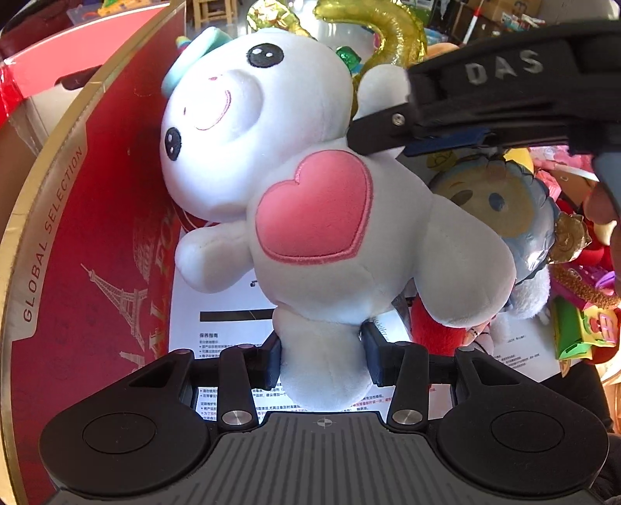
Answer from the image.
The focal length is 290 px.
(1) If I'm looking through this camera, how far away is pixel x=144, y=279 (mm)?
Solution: Pixel x=144, y=279 sits about 186 mm away.
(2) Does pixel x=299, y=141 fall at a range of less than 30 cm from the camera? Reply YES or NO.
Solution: YES
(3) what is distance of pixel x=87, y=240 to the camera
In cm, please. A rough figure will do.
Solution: Estimated at 11 cm.
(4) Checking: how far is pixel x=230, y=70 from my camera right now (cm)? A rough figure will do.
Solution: I'd say 11 cm.
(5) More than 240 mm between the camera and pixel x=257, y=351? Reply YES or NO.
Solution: NO
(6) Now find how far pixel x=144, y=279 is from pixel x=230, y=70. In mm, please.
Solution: My estimate is 156 mm.
